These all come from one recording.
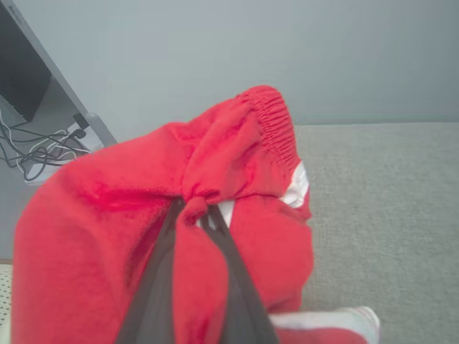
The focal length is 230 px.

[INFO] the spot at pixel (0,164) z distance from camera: 0.94 metres.
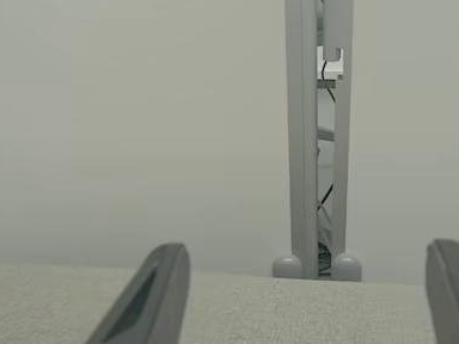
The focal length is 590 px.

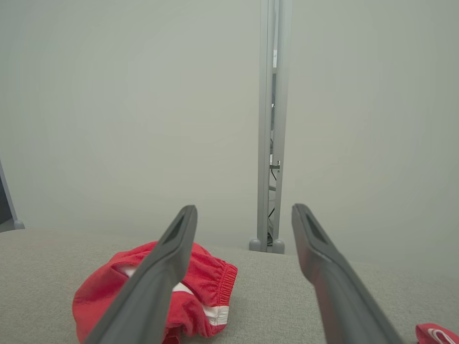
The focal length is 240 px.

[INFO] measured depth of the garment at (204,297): 0.24 metres.
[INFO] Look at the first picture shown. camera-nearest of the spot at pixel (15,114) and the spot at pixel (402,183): The spot at pixel (402,183).
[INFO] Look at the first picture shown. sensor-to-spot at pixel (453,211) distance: 0.19 metres.
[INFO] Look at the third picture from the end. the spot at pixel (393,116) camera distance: 0.54 metres.
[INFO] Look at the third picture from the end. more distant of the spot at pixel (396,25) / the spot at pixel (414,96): The spot at pixel (414,96).
